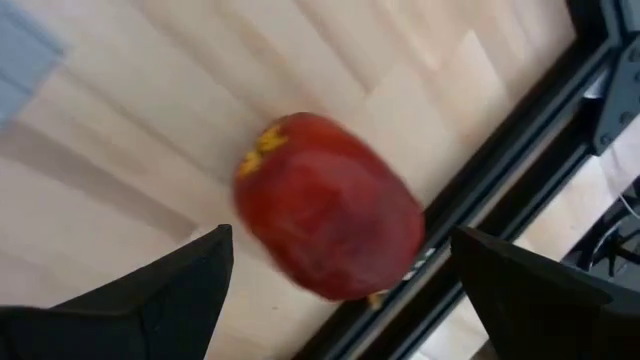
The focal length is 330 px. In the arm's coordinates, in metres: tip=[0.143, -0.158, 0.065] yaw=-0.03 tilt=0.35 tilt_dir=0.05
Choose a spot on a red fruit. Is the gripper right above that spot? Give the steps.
Red fruit: at (330, 235)
Spot straight below the gripper: (328, 214)
Error right in the picture: about 0.001 m
Error up in the picture: about -0.009 m
Picture right, in the arm's axes = (cos(yaw), sin(yaw)) = (cos(-0.03), sin(-0.03)) = (1.000, -0.030)
Picture up, in the arm's axes = (-sin(yaw), cos(yaw)) = (0.030, 1.000)
Move = error right * picture right + error up * picture up = 0.001 * (1.000, -0.030) + (-0.009) * (0.030, 1.000) = (0.001, -0.009) m
Goal = tip + move = (0.143, -0.158) + (0.001, -0.009) = (0.144, -0.167) m
Distance to move = sqrt(0.001^2 + (-0.009)^2) = 0.009 m
Lined up (within 0.02 m)? 0.009 < 0.02, so yes
